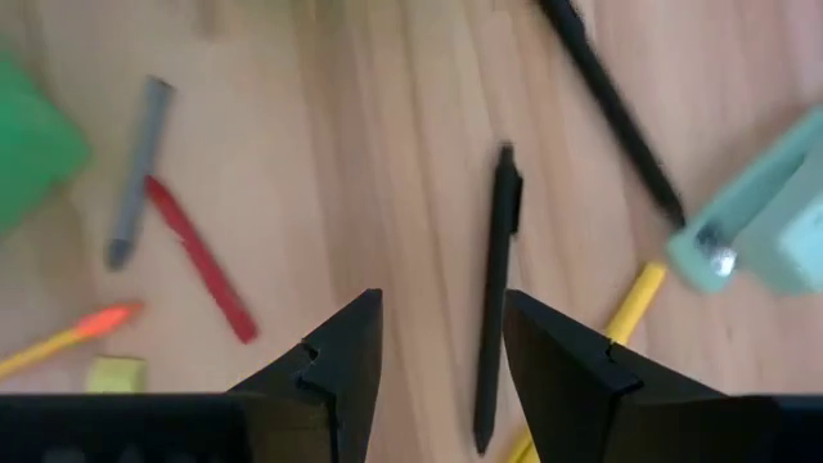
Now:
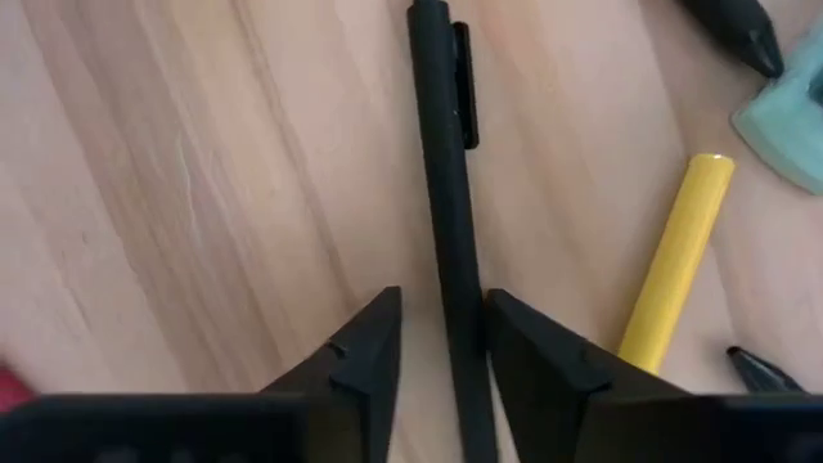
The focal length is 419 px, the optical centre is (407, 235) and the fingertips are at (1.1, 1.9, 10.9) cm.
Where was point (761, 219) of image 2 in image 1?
[673, 305]
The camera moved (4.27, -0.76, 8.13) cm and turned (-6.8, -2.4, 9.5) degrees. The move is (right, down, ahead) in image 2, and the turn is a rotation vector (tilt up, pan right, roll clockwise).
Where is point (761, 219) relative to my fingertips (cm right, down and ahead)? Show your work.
In image 1: (673, 305)
Lens distortion: small
With the camera's turn undone = (673, 305) rotated by (6.8, 2.4, -9.5) degrees = (700, 209)
Parallax in x = 700 - 761 = -61 px
Pixels from centre = 700 - 407 = 293 px
Depth = (focal length * move right - pixels from centre * move ahead) / parallax = (419 * 4.27 - 293 * 8.13) / (-61) = (1789.13 - 2382.09) / (-61) = -592.96 / (-61) = 9.7 cm
Right of the camera = (x - centre x) * depth / focal length = (761 - 407) * 9.7 / 419 = 8.2 cm
Down from the camera = (y - centre y) * depth / focal length = (219 - 235) * 9.7 / 419 = -0.4 cm
Offset = (right, down, depth) - fingertips = (8.2, -0.4, 9.7) - (1.1, 1.9, 10.9) = (7.1, -2.3, -1.2) cm
Between the fingers? no
